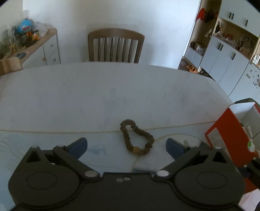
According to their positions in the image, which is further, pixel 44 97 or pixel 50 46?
pixel 50 46

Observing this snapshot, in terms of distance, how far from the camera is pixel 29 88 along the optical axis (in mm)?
303

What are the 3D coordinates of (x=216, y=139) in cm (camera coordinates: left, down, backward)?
(-22.1, 7.2, -23.8)

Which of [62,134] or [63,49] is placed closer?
[62,134]

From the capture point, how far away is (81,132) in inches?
9.47

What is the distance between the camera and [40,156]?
6.8cm

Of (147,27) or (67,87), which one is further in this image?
(147,27)

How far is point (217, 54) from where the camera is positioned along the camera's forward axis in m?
1.643

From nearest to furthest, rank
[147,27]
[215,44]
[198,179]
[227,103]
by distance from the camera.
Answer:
1. [198,179]
2. [227,103]
3. [147,27]
4. [215,44]

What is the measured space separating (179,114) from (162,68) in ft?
0.822

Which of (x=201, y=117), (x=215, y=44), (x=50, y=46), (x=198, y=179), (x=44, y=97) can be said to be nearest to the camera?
(x=198, y=179)

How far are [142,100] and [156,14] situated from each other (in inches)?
38.63

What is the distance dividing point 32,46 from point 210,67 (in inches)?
107.05

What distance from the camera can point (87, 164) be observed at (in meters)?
0.199

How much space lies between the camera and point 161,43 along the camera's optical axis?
1047 mm

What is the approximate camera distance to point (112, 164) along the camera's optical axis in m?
0.207

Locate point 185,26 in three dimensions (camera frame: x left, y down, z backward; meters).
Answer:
(-0.582, -0.854, -0.893)

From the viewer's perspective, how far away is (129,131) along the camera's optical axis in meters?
0.260

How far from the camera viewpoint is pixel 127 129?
0.863ft

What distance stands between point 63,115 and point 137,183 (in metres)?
0.261

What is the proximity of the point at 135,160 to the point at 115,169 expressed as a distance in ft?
0.140

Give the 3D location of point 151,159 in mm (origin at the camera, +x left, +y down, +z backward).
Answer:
(-47, 96, -223)

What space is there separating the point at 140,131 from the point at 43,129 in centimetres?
22.1
